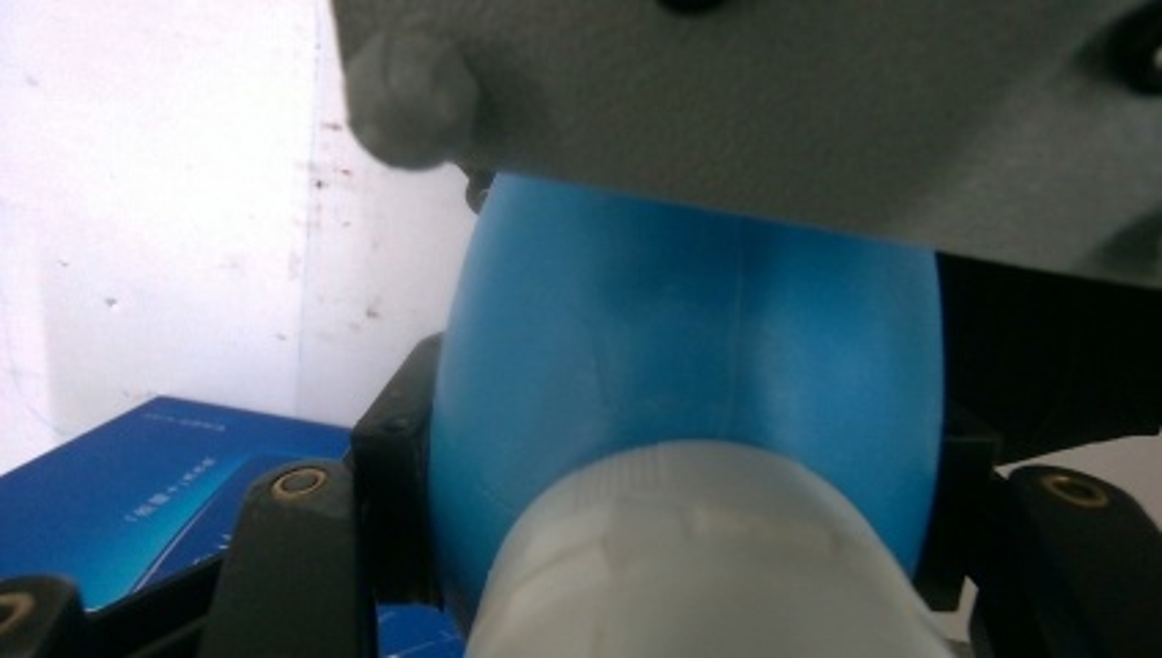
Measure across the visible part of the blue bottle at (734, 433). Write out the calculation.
True span ≈ 6.5 cm
Edges: (436, 391), (935, 462)
Span in the image = √((935 − 436)² + (462 − 391)²) = 504 px
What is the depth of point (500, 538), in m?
0.07
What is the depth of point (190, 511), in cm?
26.9
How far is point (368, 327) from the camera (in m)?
0.35
